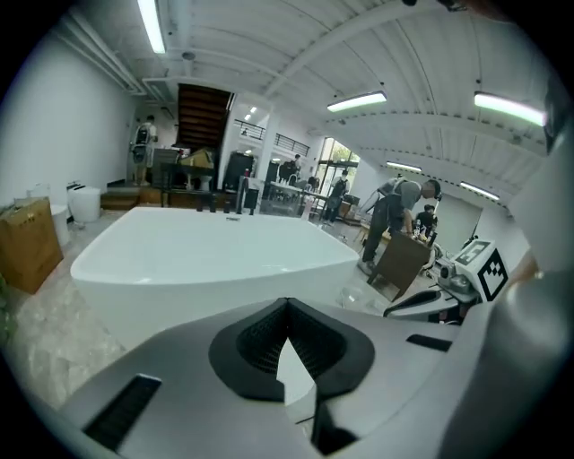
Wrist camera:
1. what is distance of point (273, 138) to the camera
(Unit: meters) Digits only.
2.99
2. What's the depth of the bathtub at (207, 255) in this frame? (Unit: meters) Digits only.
0.50
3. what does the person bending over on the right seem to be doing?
They seem to be handling a brown box or panel.
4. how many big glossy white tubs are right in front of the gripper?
one
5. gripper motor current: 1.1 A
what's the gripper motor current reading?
1.1 A
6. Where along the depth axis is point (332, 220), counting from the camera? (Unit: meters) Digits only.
4.37
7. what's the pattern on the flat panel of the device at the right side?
black and white square marker
